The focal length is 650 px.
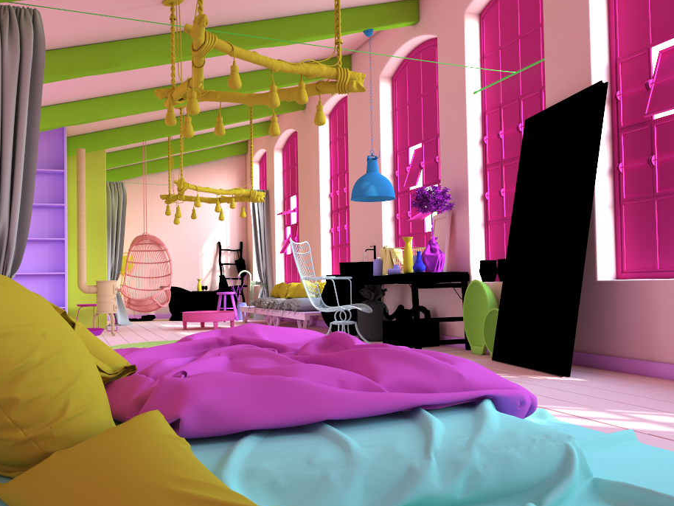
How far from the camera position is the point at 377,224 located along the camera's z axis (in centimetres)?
896

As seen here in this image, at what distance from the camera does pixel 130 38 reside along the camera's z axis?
6.63m

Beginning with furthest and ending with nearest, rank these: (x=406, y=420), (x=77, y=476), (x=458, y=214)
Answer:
(x=458, y=214), (x=406, y=420), (x=77, y=476)

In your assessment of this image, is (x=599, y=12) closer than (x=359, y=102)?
Yes

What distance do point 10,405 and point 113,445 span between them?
1.04 feet

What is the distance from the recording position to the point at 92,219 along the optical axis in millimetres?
11107

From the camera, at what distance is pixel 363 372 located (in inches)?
97.7

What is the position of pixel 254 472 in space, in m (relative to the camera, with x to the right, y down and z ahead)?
(-0.23, 0.61, 1.80)

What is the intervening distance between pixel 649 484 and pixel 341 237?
8.56 m

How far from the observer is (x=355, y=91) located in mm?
5358

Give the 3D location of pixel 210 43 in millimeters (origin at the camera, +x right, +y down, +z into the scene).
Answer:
(-898, -1483, 4648)

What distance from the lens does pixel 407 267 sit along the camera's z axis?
693 cm

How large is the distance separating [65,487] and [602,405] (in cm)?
312

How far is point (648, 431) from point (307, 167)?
904 centimetres

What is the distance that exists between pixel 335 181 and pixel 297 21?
391cm

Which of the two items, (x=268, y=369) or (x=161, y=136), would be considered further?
(x=161, y=136)

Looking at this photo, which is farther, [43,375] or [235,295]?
[235,295]

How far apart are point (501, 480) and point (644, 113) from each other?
12.8ft

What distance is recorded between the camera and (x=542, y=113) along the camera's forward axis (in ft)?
19.0

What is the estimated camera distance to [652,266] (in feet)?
16.6

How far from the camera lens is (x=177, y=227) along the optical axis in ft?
48.8

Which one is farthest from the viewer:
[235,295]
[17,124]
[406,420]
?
[235,295]

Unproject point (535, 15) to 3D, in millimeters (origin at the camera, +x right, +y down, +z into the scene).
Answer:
(1891, -2256, 6317)
